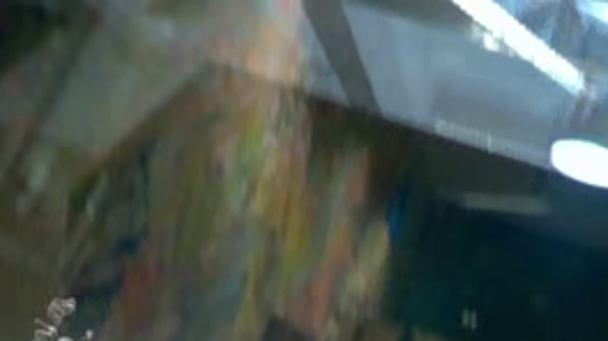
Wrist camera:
> Tell me the distance between the camera and the spot at pixel x=236, y=337. No need to be exact. Write numbers in words.
Ninety-three centimetres
> Judge whether the spot at pixel x=595, y=171 lies more than 200 centimetres away from the camera.
No
> What's the as-the-crow-flies distance from the spot at pixel x=371, y=1 to the spot at pixel x=411, y=74? No need to be exact. Write numbers in words.
Thirteen centimetres
> Now find how far the spot at pixel x=109, y=213 is from the spot at pixel x=595, y=171. No need to be exact. Write numbers in words.
Sixty-two centimetres
> Q: distance between the spot at pixel x=236, y=337 and the spot at pixel x=249, y=289? No need to be exact. Write numbers in words.
Six centimetres
